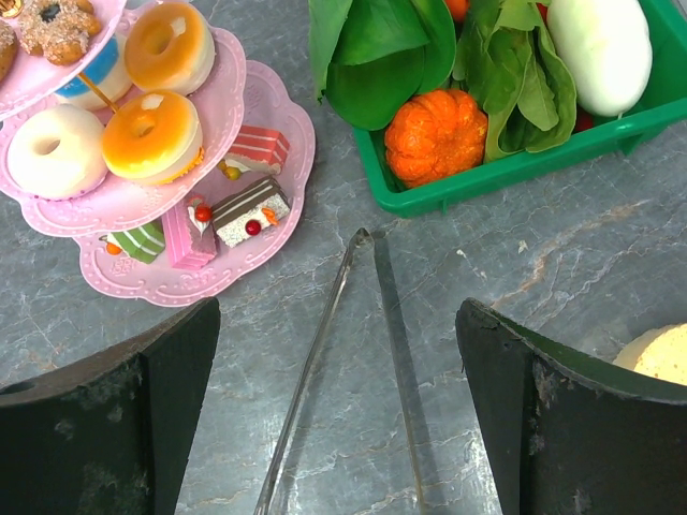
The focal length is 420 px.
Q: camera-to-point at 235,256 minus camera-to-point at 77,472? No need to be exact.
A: approximately 30 centimeters
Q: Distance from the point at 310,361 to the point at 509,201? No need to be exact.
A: approximately 21 centimeters
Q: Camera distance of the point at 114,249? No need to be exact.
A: approximately 39 centimeters
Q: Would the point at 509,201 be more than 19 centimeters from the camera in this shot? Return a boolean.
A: true
